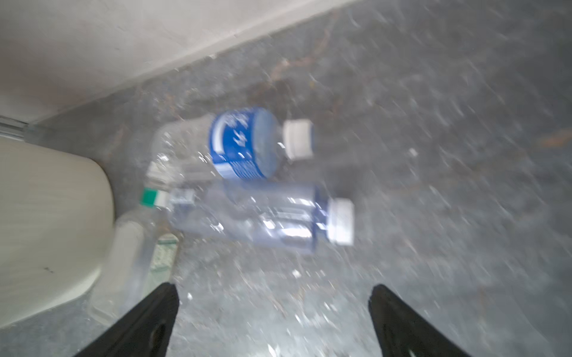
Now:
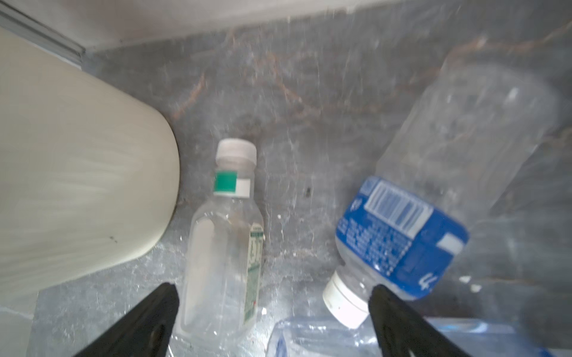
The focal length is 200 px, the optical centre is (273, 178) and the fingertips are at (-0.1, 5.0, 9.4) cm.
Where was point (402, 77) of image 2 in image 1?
[249, 93]
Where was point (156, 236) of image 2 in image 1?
[97, 265]
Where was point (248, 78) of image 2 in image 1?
[155, 117]
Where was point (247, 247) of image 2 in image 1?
[153, 251]
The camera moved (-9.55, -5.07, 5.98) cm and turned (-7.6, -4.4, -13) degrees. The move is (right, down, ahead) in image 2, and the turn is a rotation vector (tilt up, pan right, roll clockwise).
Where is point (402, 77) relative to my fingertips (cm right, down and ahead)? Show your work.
In image 1: (249, 93)
Lens distortion: small
Corrected for the turn = (249, 93) rotated by (7.6, 4.4, 13) degrees = (287, 58)
Disparity in x = 287 - 402 = -115 px
Pixels from centre = 287 - 273 = 14 px
Depth = (focal length × move right - pixels from centre × move ahead) / disparity = (200 × (-9.55) - 14 × 5.98) / (-115) = (-1910 - 83.72) / (-115) = -1993.72 / (-115) = 17.3 cm
Right of the camera ≈ 11.2 cm
Down from the camera ≈ -8.2 cm
From the fingertips = (right, down, depth) - fingertips = (11.2, -8.2, 17.3) - (-0.1, 5.0, 9.4) = (11.3, -13.2, 7.9) cm
Between the fingers? no
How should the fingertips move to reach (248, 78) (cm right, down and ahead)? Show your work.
In image 1: (155, 117)
Lens distortion: small
Corrected for the turn = (155, 117) rotated by (7.6, 4.4, 13) degrees = (188, 66)
Disparity in x = 188 - 248 = -60 px
Pixels from centre = 188 - 273 = -85 px
Depth = (focal length × move right - pixels from centre × move ahead) / disparity = (200 × (-9.55) - (-85) × 5.98) / (-60) = (-1910 - (-508.3)) / (-60) = -1401.7 / (-60) = 23.4 cm
Right of the camera ≈ -3.0 cm
Down from the camera ≈ -10.9 cm
From the fingertips = (right, down, depth) - fingertips = (-3.0, -10.9, 23.4) - (-0.1, 5.0, 9.4) = (-2.9, -15.9, 14.0) cm
Between the fingers? no
